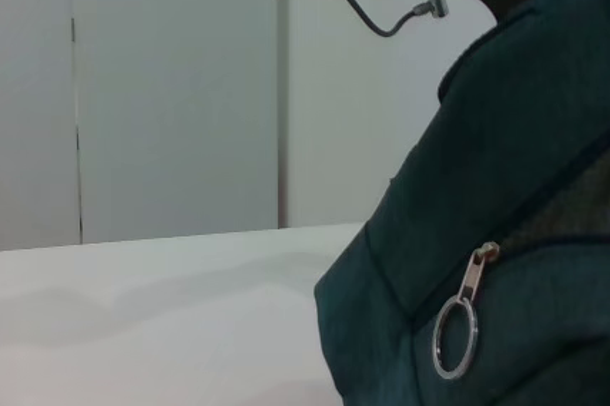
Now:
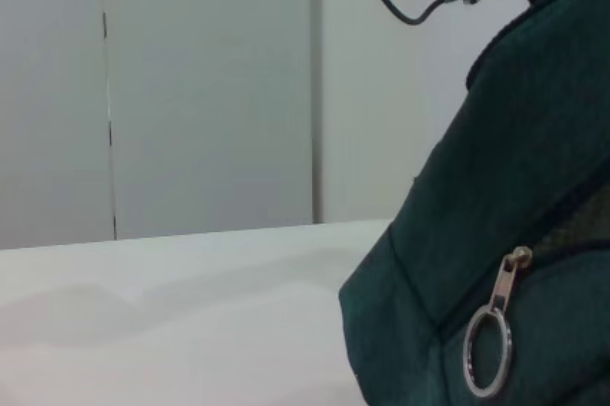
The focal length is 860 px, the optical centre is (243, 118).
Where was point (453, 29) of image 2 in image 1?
[422, 41]
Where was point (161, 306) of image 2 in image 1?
[136, 308]
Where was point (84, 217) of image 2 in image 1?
[51, 221]
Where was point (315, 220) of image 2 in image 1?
[281, 224]
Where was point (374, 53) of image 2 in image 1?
[341, 62]
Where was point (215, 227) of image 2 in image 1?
[183, 232]
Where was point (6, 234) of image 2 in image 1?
out of view
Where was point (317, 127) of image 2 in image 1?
[284, 134]
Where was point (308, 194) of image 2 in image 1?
[275, 200]
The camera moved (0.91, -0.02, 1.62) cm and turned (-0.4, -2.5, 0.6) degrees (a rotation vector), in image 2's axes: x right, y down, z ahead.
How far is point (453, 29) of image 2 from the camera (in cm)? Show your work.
Match in image 1: (422, 41)
Lens distortion: small
With the camera's turn undone = (422, 41) rotated by (0.4, 2.5, -0.6) degrees = (461, 32)
Parallax in x = 461 − 453 = 8 px, too small to triangulate
Estimated depth ≈ 103.3 cm
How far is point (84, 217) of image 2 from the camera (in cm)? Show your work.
Match in image 1: (51, 221)
Lens distortion: small
With the camera's turn undone = (51, 221) rotated by (0.4, 2.5, -0.6) degrees = (91, 216)
Parallax in x = 91 − 84 = 7 px, too small to triangulate
Estimated depth ≈ 151.0 cm
